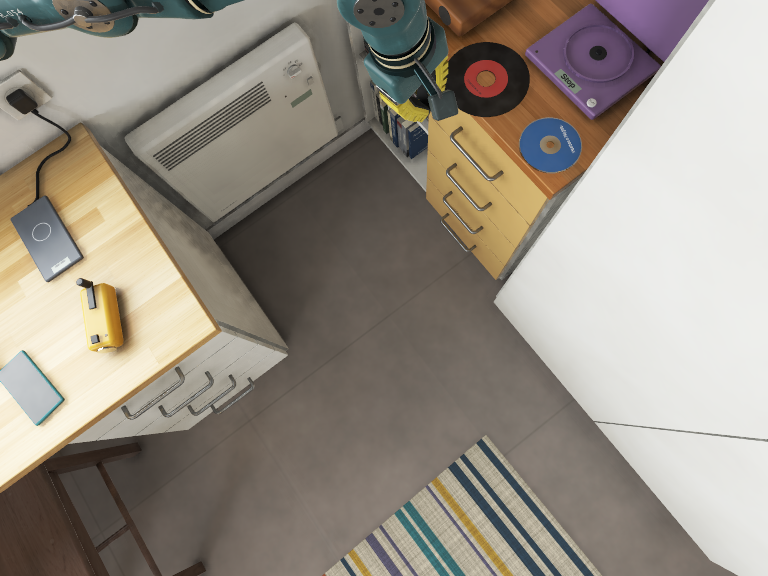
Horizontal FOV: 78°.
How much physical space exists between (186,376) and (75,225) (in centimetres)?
41.1

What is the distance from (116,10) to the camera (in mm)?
462

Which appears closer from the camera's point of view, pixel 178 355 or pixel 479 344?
pixel 178 355

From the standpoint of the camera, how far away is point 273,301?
172.2 centimetres

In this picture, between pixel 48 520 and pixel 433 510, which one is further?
pixel 433 510

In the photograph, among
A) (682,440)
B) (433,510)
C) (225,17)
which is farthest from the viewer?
(433,510)

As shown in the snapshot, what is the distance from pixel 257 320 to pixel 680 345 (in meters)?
1.089

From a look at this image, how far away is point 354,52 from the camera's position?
4.623ft

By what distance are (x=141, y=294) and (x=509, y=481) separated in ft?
3.995

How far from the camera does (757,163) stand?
45.5cm

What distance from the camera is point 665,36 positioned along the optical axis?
89.1 cm

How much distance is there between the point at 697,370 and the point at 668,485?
662mm

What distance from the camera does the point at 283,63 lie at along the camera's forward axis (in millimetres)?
1193

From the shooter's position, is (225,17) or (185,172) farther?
(185,172)

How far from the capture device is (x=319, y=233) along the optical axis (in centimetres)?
177.1

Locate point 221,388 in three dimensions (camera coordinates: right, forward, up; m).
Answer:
(-0.479, 1.397, -0.296)

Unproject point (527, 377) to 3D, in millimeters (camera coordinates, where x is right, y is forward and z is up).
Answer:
(483, 1595, -302)

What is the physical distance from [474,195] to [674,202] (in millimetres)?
706

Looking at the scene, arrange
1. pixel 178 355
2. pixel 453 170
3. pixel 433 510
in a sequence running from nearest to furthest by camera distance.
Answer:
pixel 178 355 → pixel 453 170 → pixel 433 510

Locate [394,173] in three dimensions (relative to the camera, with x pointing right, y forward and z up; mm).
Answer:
(40, 1807, 437)

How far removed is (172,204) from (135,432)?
2.203 ft

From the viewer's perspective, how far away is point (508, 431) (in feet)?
5.116

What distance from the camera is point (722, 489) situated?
0.988 m
